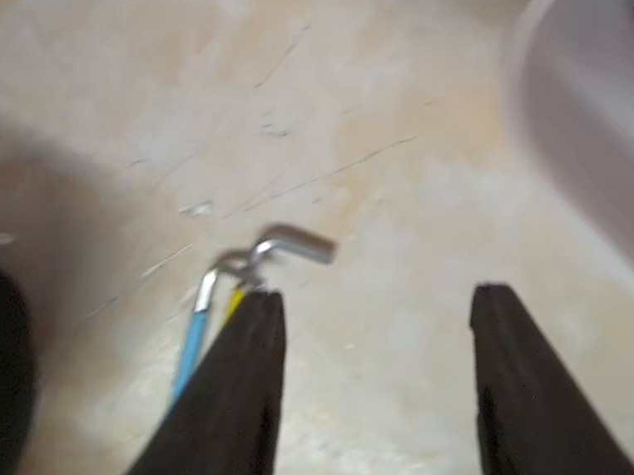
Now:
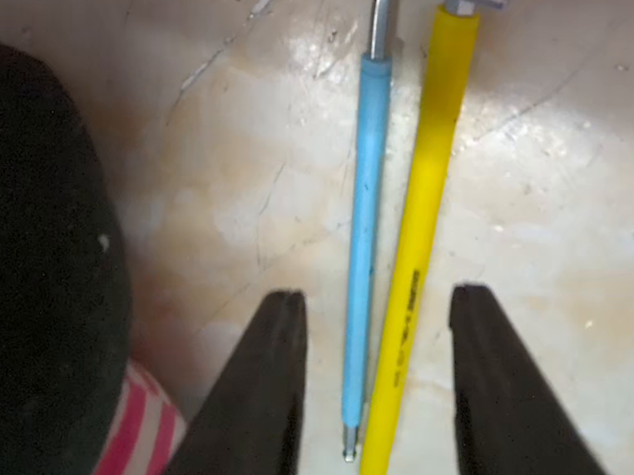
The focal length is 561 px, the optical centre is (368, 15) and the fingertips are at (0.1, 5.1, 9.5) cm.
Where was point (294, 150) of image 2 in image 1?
[141, 366]
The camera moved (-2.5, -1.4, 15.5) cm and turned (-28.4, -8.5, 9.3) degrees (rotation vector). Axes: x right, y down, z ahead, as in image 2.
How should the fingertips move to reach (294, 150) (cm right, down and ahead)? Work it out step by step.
Match in image 1: (141, 366)
Lens distortion: small, but non-square pixels can throw off triangulation
Depth: about 14.0 cm
Right of the camera: about -1.9 cm
Down from the camera: about 3.2 cm
From the fingertips = (right, down, depth) - fingertips = (-1.9, 3.2, 14.0) - (0.1, 5.1, 9.5) = (-2.0, -1.9, 4.5) cm
Would closing now pinch that exact spot? no
